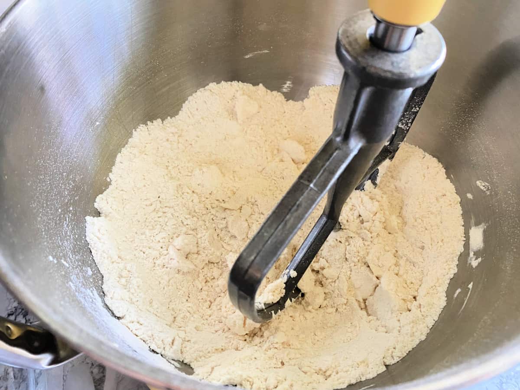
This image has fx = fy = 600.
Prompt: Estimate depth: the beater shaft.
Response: The distance from the camera to the beater shaft is 24.9 centimeters.

